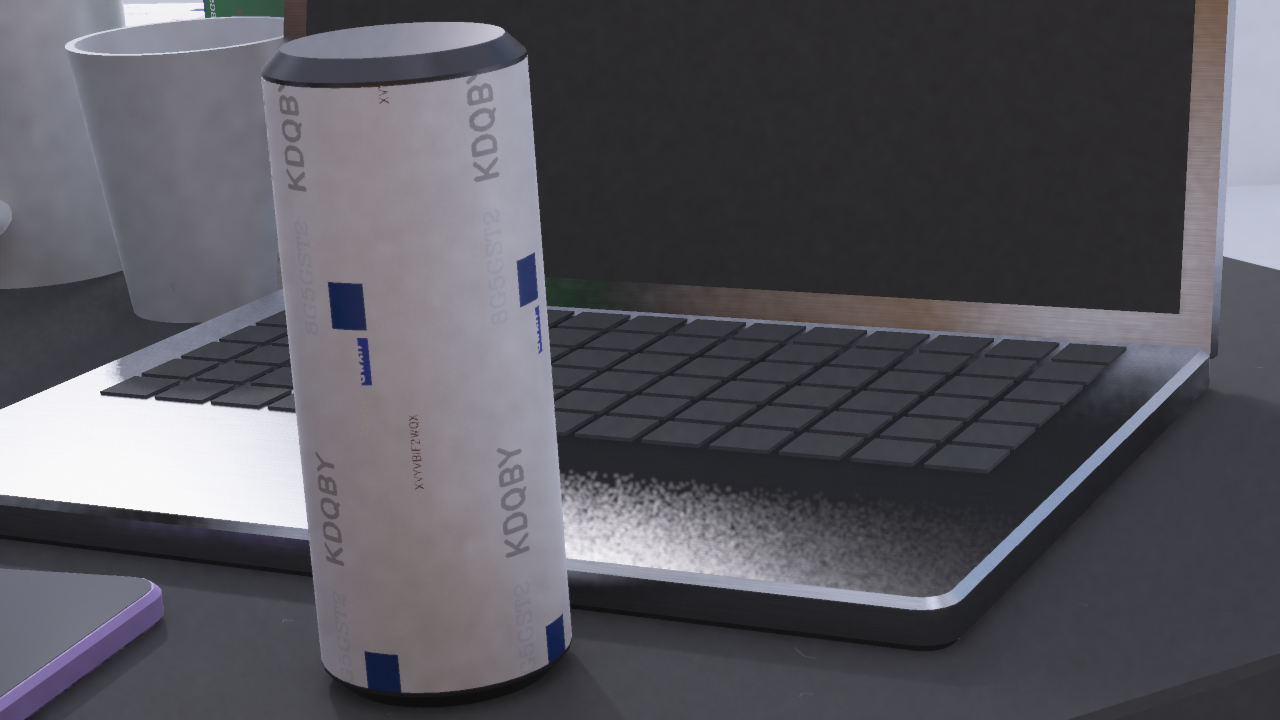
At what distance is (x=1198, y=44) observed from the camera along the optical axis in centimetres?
71.6

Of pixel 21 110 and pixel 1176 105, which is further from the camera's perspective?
pixel 21 110

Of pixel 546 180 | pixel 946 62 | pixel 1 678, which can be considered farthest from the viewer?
pixel 546 180

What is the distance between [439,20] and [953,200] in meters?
0.178

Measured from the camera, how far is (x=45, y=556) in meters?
0.651

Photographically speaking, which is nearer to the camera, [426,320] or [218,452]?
[426,320]

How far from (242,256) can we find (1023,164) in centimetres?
26.8

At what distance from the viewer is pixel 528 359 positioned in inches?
20.97

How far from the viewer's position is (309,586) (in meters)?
0.618

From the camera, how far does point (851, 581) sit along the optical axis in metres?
0.564

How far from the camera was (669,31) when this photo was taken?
2.584ft

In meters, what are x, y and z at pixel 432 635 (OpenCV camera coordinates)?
(-0.042, 0.055, 0.535)

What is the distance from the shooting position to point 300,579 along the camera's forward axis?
0.623 metres

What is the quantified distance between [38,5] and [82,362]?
0.497 feet

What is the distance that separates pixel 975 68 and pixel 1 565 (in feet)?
0.980

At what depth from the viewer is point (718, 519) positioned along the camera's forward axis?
60.9 cm

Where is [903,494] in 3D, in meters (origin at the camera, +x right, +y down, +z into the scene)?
(0.061, 0.031, 0.617)

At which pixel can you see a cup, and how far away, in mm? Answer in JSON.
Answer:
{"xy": [184, 159], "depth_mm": 848}
